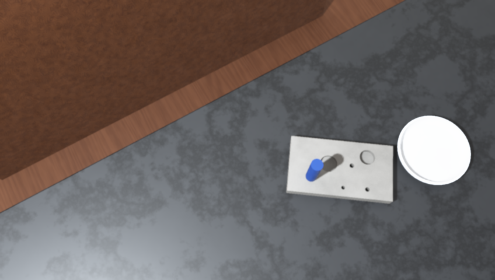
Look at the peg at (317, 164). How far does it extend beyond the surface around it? Approximately 5 cm
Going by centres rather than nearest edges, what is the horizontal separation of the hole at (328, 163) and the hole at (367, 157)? Approximately 5 cm
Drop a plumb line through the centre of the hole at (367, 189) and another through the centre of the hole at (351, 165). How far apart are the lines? Approximately 4 cm
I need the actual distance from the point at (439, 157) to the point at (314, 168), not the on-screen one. Approximately 19 cm
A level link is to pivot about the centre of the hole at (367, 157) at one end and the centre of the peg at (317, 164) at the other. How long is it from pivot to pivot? Approximately 8 cm
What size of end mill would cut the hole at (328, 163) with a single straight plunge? Approximately 2 cm
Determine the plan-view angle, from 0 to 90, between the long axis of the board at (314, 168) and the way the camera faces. Approximately 84°
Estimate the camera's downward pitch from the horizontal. Approximately 71°
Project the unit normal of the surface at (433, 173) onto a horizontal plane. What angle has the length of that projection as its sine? Approximately 0°
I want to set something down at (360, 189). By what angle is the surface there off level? Approximately 0°
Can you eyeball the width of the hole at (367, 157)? Approximately 2 cm
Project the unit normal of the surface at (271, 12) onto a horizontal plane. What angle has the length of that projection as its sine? Approximately 90°
